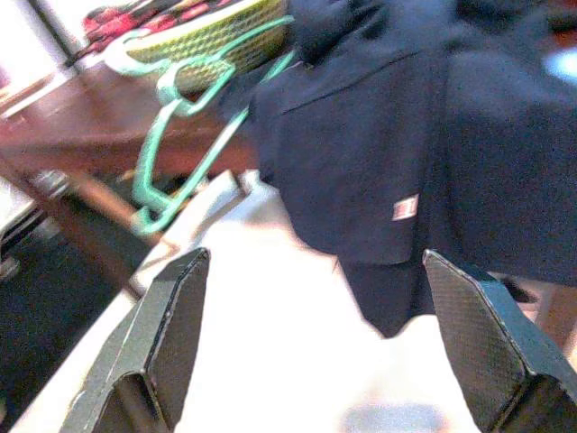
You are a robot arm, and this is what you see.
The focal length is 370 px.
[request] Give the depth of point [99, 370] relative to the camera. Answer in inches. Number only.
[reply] 2.6
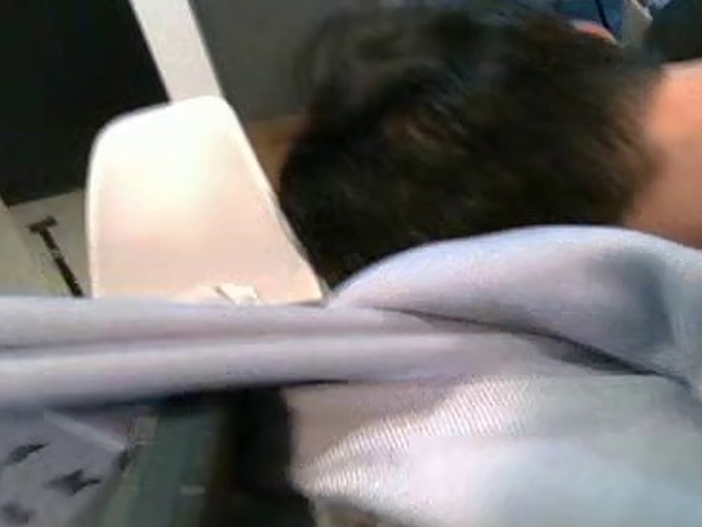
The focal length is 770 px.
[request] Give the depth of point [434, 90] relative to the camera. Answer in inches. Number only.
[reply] 14.1
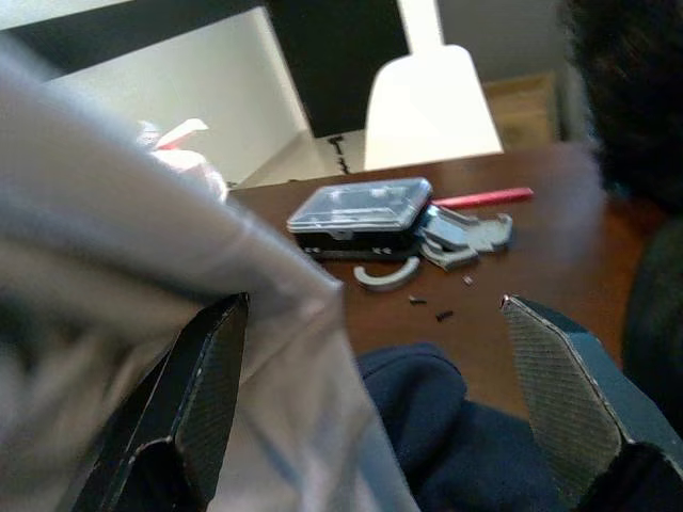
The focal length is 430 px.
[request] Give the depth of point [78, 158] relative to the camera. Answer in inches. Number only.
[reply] 2.6
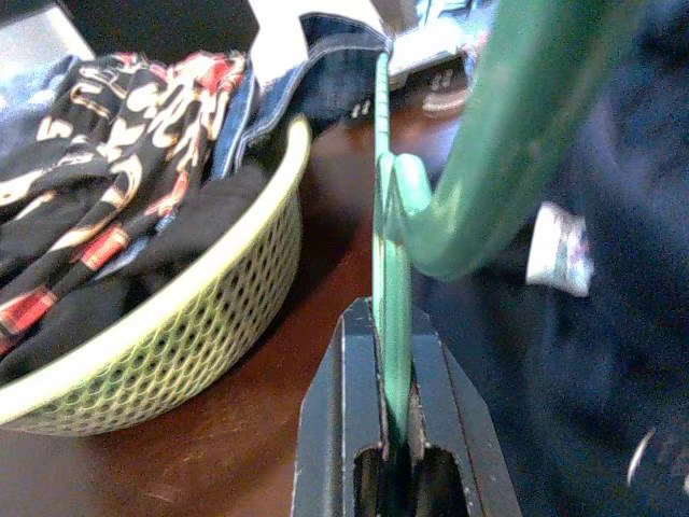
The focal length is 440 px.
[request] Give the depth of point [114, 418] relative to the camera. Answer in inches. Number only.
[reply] 7.8
